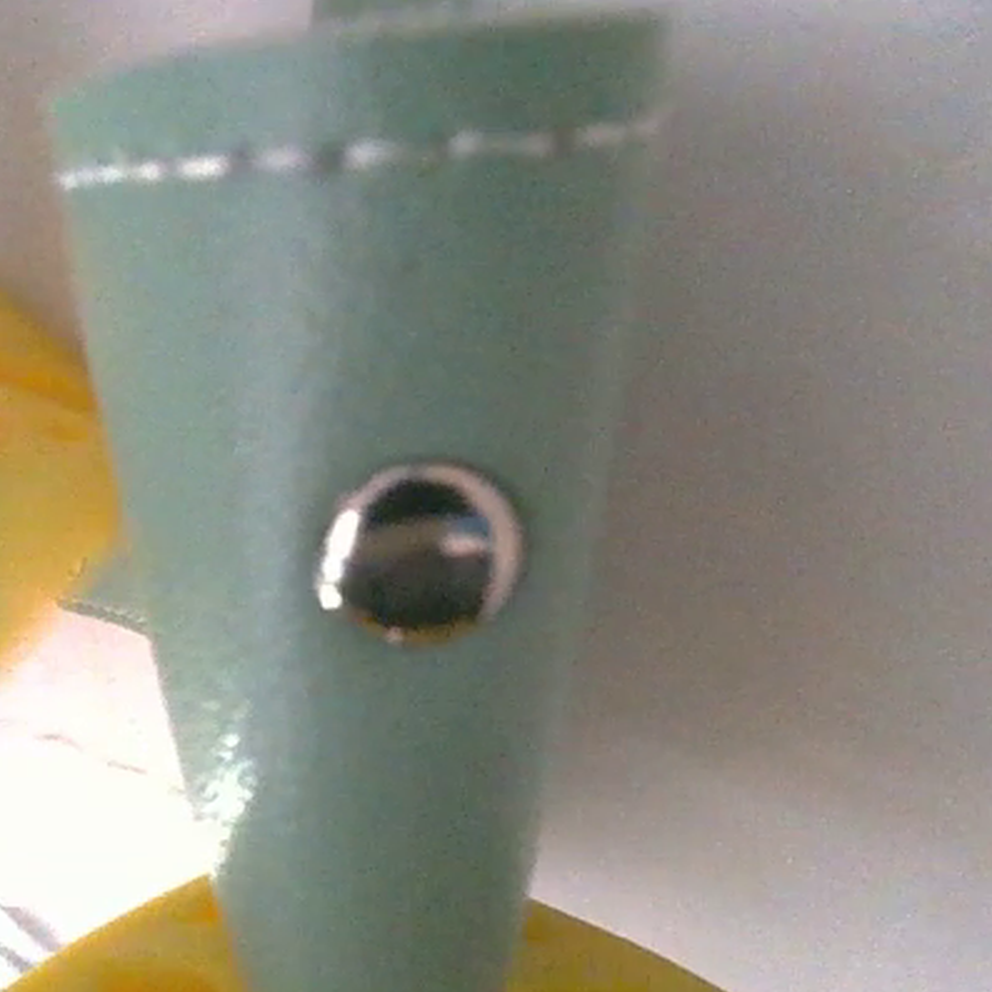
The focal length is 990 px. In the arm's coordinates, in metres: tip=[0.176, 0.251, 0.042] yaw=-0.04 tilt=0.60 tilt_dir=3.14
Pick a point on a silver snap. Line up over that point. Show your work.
Silver snap: at (418, 548)
Where the gripper would land: (533, 749)
Offset right in the image ≈ 0.014 m, after correcting for the viewing angle (in raw pixels, the point is left of the landing spot)
Offset up in the image ≈ 0.053 m
Image right, in the arm's axes = (cos(yaw), sin(yaw)) = (cos(-0.04), sin(-0.04)) = (0.999, -0.040)
Image up, in the arm's axes = (-sin(yaw), cos(yaw)) = (0.040, 0.999)
Move = offset right * image right + offset up * image up = 0.014 * (0.999, -0.040) + 0.053 * (0.040, 0.999) = (0.016, 0.052) m
Target = tip + move = (0.176, 0.251) + (0.016, 0.052) = (0.192, 0.303) m
Length of the move = sqrt(0.016^2 + 0.052^2) = 0.054 m
Lined up before the move (within 0.02 m)? 0.054 >= 0.02, so no
